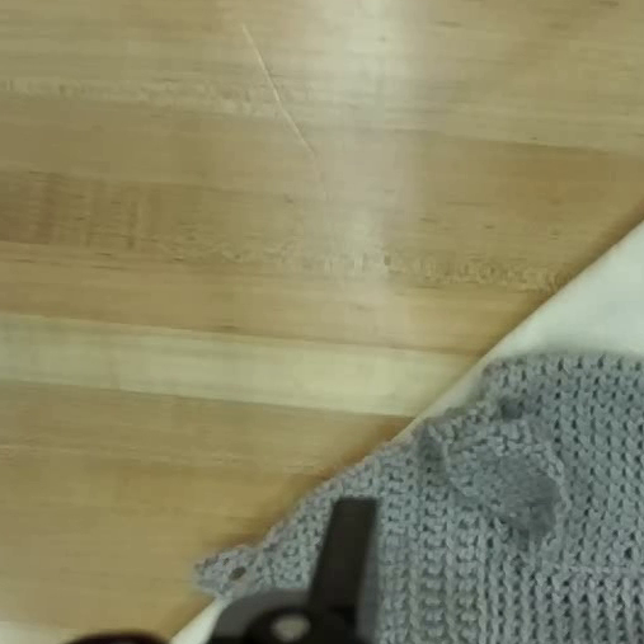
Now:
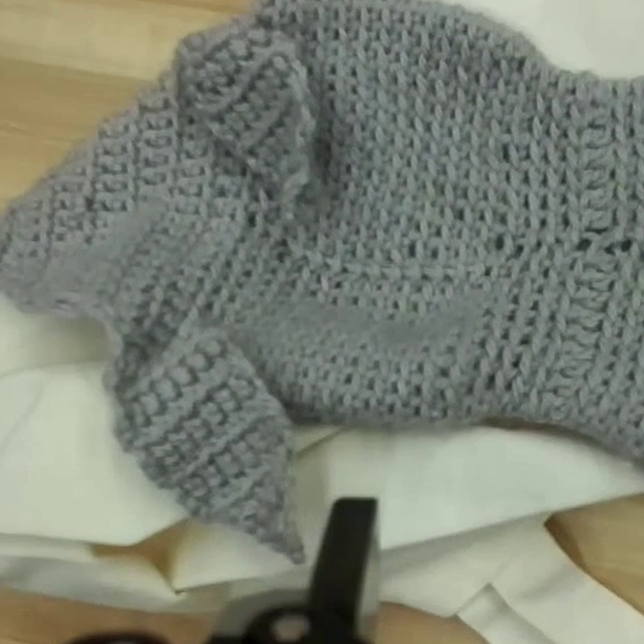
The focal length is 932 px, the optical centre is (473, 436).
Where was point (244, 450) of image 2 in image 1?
out of view
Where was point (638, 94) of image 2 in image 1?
out of view
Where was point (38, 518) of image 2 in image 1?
out of view
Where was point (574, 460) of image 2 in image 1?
out of view
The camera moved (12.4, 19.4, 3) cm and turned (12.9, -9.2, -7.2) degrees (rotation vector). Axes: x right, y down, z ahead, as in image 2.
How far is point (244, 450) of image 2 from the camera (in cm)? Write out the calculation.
Same point in image 1: out of view, so can't triangulate
Depth ~ 27.0 cm
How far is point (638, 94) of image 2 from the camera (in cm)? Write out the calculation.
Same point in image 1: out of view, so can't triangulate
Depth ~ 28.4 cm
